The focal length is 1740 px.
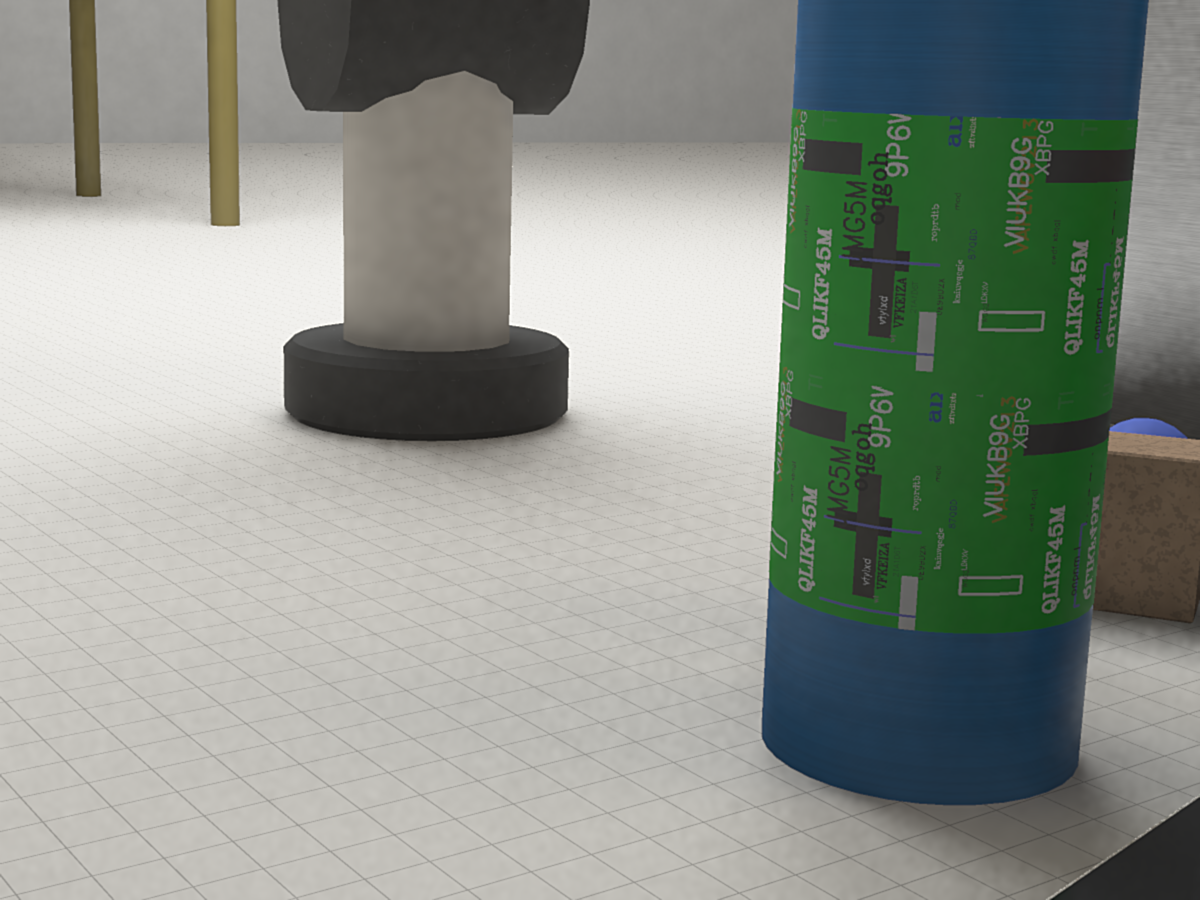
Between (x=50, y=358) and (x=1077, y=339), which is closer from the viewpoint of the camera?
(x=1077, y=339)

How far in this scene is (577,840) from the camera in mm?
363

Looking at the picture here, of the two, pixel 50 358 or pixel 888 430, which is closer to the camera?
pixel 888 430

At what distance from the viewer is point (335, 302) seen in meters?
1.165

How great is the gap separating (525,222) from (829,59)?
1.447 metres

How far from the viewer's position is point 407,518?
61.7 cm

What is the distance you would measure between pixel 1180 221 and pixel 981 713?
14.69 inches

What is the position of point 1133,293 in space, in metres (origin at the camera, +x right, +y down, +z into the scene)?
(0.225, -0.066, 0.733)

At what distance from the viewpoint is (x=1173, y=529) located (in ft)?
1.699

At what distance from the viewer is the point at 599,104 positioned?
3797 mm

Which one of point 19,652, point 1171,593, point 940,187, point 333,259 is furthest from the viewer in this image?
point 333,259

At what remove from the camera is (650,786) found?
1.286 feet

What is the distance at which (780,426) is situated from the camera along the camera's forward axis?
40.2cm

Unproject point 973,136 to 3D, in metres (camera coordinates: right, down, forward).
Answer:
(0.076, -0.064, 0.355)

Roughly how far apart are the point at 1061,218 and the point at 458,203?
42.2cm

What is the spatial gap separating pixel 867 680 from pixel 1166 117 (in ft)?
1.224

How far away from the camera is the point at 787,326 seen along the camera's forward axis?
39.5 cm

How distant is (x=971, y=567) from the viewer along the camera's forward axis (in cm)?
37.4

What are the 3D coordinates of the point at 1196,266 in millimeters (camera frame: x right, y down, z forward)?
(239, -73, 696)

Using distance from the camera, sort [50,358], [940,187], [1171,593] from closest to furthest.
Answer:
1. [940,187]
2. [1171,593]
3. [50,358]

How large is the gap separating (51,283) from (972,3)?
0.984 m

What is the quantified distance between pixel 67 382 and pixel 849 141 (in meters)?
0.580

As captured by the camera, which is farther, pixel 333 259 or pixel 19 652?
pixel 333 259
